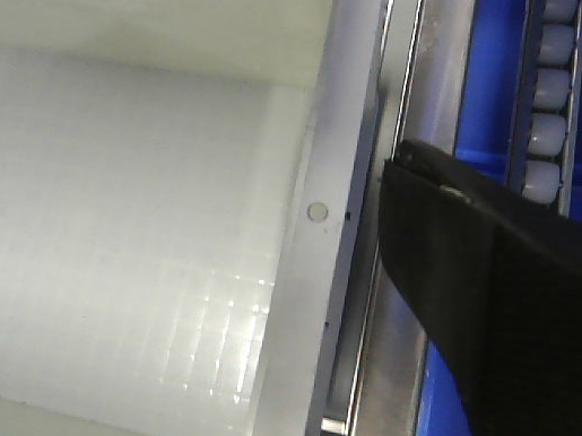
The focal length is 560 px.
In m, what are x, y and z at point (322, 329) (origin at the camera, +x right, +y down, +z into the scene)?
(0.010, 0.036, 0.183)

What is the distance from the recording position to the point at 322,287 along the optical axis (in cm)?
18.2

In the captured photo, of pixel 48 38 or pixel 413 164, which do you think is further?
pixel 48 38

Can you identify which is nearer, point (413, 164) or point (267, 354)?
point (413, 164)

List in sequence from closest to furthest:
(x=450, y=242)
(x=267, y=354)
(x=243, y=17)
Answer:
(x=450, y=242) → (x=267, y=354) → (x=243, y=17)

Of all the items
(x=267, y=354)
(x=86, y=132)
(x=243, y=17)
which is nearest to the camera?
(x=267, y=354)

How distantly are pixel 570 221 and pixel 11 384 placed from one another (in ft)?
1.328

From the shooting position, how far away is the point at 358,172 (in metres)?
0.196

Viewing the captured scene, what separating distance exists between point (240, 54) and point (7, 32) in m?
0.190

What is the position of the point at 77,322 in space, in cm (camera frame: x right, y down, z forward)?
(-14.9, 7.3, 40.0)

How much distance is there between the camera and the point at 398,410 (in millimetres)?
353

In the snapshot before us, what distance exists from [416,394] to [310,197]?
0.211m

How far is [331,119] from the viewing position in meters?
0.191

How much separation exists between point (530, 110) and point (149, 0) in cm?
27.3

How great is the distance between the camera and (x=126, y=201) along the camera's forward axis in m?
0.413

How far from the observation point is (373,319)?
1.206ft

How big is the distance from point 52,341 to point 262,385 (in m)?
0.272

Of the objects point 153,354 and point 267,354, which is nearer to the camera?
point 267,354

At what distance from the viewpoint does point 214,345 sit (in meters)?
0.382

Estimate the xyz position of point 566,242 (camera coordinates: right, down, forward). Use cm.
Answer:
(3.9, 0.3, 7.9)

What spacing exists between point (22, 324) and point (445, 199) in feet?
1.263

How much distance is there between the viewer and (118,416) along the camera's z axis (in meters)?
0.380

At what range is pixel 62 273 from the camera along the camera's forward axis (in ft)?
1.346
